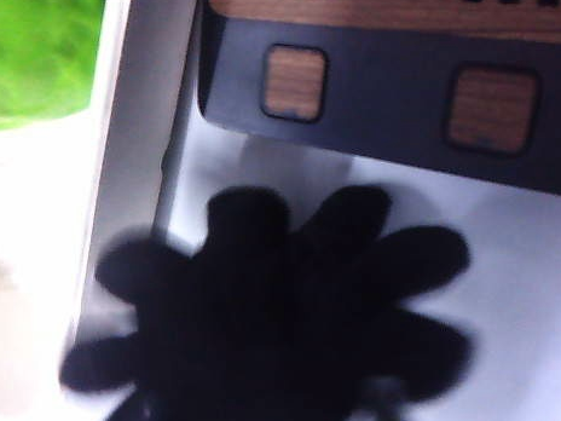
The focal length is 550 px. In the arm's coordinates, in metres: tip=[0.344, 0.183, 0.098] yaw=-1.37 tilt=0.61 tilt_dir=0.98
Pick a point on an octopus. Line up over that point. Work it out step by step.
Octopus: at (291, 310)
Spot straight below the gripper: (319, 338)
Offset right in the picture ≈ -0.008 m
Offset up in the picture ≈ 0.004 m
Picture right, in the arm's axes = (cos(yaw), sin(yaw)) = (cos(-1.37), sin(-1.37)) = (0.199, -0.980)
Picture up, in the arm's axes = (-sin(yaw), cos(yaw)) = (0.980, 0.199)
Move = offset right * picture right + offset up * picture up = -0.008 * (0.199, -0.980) + 0.004 * (0.980, 0.199) = (0.002, 0.009) m
Goal = tip + move = (0.344, 0.183) + (0.002, 0.009) = (0.346, 0.192) m
Length of the move = sqrt(0.002^2 + 0.009^2) = 0.009 m
Already lined up (within 0.02 m)? 0.009 < 0.02, so yes
